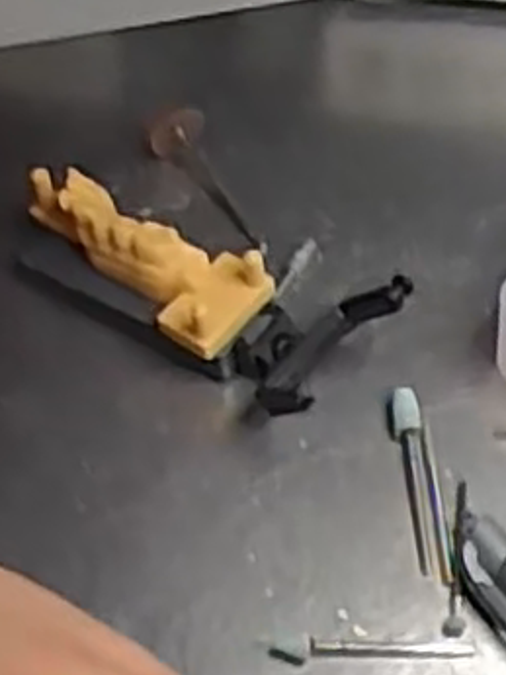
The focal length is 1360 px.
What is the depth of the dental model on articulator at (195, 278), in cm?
34.5
